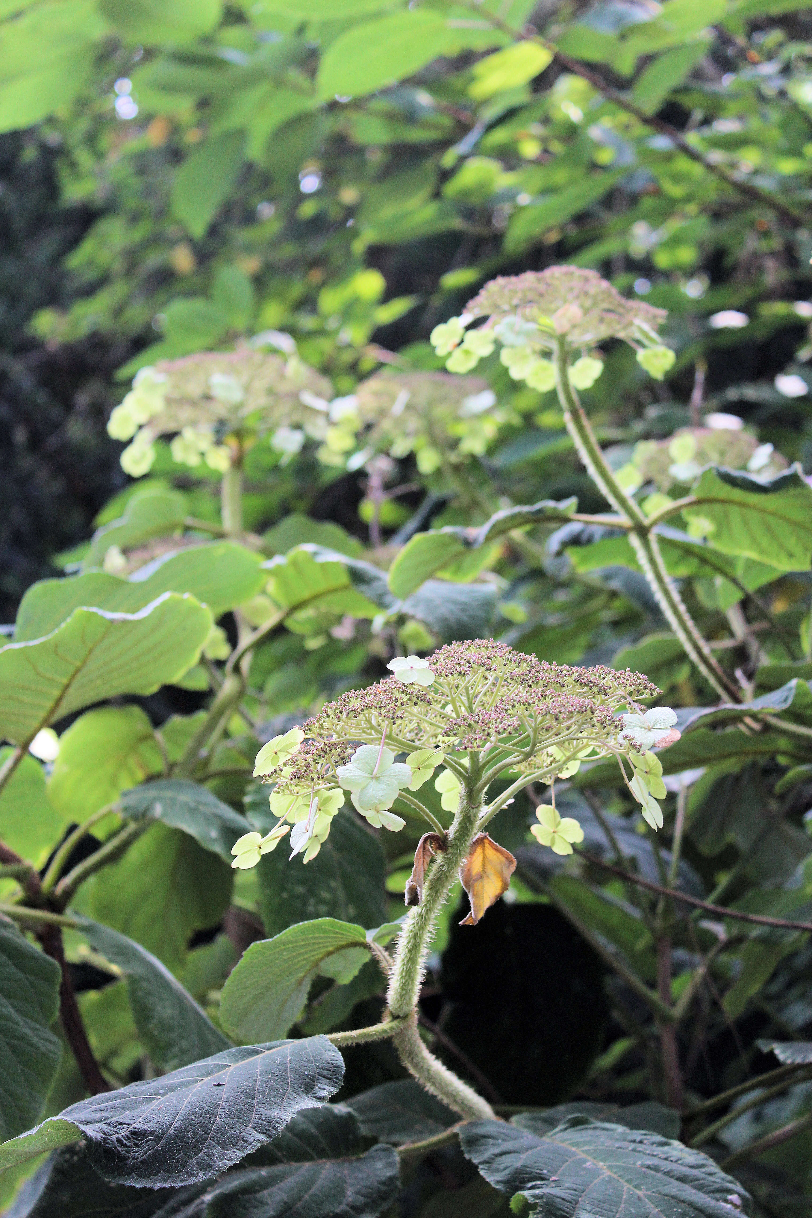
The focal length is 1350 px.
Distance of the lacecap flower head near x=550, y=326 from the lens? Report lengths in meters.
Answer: around 0.720 m
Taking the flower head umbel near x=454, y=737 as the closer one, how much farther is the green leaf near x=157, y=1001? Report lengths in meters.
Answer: around 0.142 m
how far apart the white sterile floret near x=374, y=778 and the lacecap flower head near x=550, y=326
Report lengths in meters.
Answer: around 0.314 m
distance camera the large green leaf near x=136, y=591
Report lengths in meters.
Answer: around 0.750 m
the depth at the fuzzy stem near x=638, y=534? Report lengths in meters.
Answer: around 0.727 m
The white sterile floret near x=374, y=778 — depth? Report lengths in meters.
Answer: around 0.508 m
